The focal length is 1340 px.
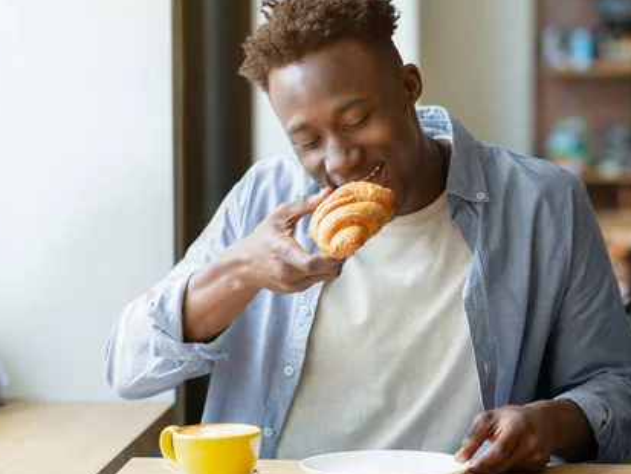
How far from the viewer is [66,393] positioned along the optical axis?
2373 millimetres

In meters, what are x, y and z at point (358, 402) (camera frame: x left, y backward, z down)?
(-0.06, -1.87, 0.23)

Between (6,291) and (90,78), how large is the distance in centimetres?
40

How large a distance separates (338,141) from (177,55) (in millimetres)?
739

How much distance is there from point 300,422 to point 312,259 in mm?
424

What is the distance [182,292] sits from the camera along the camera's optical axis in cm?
172

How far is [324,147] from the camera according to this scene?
1675 millimetres

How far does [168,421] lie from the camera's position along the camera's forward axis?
7.45 feet

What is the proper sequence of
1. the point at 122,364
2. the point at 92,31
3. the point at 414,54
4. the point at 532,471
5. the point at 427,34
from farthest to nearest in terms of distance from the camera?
the point at 427,34 > the point at 414,54 > the point at 92,31 > the point at 122,364 > the point at 532,471

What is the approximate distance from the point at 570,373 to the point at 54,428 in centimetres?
79

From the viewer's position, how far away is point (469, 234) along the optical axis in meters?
1.88

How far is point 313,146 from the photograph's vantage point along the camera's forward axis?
169cm

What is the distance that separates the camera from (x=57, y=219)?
2327mm

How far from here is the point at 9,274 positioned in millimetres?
2350

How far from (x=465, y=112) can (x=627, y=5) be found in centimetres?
93

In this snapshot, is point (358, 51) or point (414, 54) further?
point (414, 54)

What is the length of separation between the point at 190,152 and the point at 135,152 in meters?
0.19

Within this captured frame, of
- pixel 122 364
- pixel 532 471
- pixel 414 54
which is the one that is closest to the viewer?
pixel 532 471

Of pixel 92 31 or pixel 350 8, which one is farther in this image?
pixel 92 31

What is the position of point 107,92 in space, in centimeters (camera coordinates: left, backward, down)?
(35, -229, -25)

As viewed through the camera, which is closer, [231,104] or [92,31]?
[92,31]

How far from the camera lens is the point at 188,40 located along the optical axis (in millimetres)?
2466

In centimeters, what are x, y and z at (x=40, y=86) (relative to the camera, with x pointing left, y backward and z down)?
(47, -230, -26)
